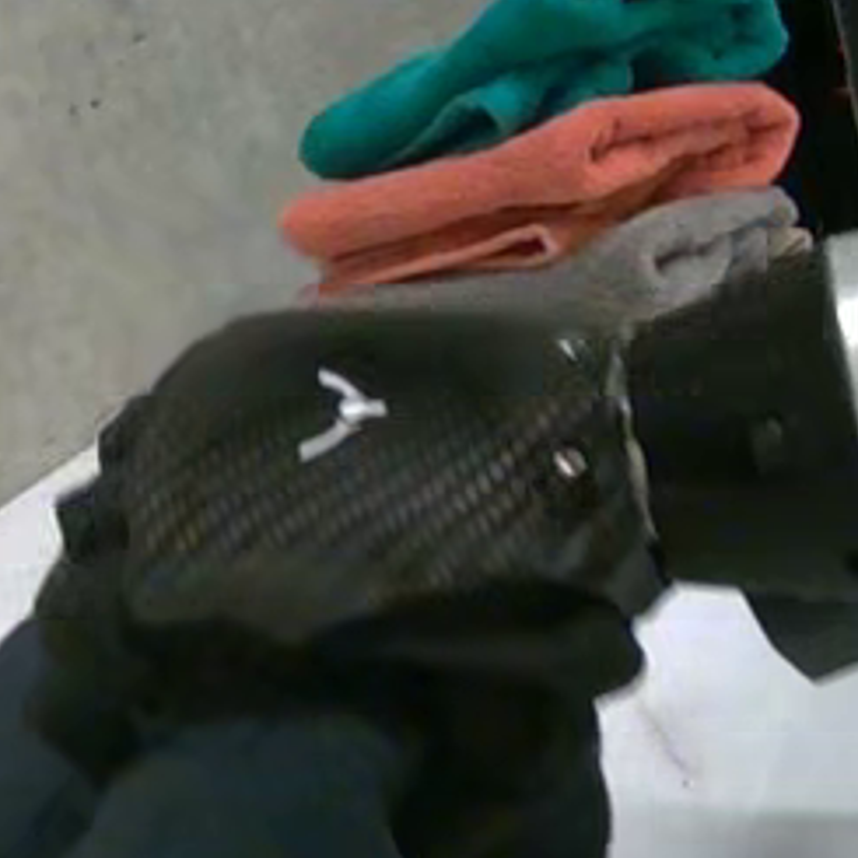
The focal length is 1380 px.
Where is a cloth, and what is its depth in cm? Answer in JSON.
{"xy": [523, 201], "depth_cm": 60.5}
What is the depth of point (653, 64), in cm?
63.8
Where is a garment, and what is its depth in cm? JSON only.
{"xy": [681, 250], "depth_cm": 60.1}
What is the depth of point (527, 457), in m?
0.25
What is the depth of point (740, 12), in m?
0.64
